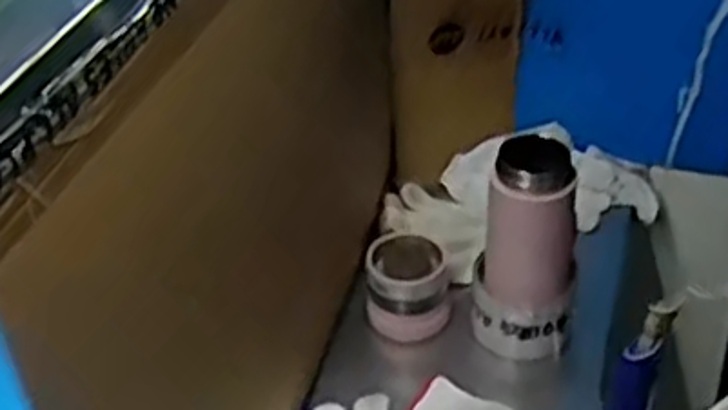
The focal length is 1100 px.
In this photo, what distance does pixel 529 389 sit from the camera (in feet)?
2.947

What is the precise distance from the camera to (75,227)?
740mm

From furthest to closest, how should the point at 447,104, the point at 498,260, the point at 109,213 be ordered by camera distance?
the point at 447,104 > the point at 498,260 > the point at 109,213

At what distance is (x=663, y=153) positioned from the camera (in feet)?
3.431

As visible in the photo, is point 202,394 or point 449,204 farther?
point 449,204

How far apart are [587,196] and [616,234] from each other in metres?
0.045

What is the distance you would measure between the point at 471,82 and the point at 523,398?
28.9 cm

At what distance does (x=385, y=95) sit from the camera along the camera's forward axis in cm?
96.4

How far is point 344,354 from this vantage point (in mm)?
905

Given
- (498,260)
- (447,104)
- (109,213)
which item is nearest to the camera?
(109,213)

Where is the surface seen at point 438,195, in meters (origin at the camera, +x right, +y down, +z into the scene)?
(0.072, -0.010, 1.058)

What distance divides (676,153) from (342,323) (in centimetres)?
37.2

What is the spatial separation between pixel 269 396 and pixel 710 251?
0.482m

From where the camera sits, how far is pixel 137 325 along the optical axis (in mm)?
777

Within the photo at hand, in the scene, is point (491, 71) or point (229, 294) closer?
point (229, 294)

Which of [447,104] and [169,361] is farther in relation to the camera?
[447,104]

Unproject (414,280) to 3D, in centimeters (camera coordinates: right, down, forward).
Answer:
(4.1, 6.1, 88.9)

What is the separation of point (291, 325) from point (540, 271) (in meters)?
0.197

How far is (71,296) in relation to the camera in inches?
29.25

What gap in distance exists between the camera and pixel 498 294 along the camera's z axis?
2.808 feet

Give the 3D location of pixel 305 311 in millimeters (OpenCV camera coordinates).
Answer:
(-46, 84, 876)

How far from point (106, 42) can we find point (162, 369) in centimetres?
34.5

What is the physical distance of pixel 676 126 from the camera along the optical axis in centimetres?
103.0
